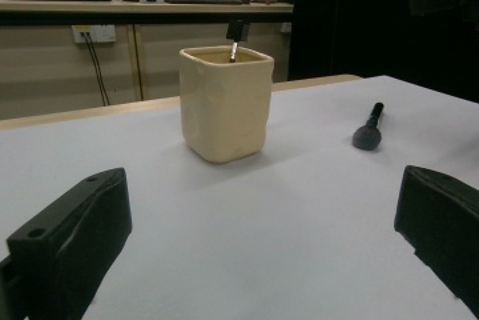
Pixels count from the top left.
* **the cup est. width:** 9.5 cm.
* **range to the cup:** 27.6 cm.
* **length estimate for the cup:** 13.6 cm.
